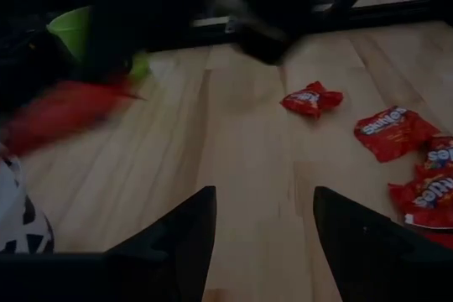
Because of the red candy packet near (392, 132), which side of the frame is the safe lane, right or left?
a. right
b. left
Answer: b
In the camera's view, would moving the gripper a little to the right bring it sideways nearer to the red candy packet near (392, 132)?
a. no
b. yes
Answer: b
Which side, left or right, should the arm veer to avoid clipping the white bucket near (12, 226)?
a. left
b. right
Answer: b
